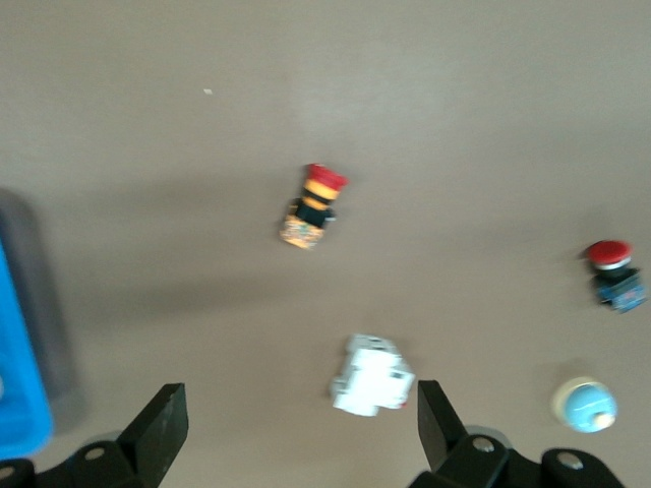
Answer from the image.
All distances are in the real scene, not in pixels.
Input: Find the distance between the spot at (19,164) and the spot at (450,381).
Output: Roughly 49.8 cm.
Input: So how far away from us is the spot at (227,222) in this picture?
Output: I'd estimate 38.7 cm.
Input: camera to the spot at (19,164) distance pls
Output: It's 34.9 cm away.
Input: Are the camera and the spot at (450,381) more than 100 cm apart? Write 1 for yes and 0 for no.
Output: 0
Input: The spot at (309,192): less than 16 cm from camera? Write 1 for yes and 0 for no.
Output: 0
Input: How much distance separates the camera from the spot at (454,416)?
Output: Approximately 12.1 cm.
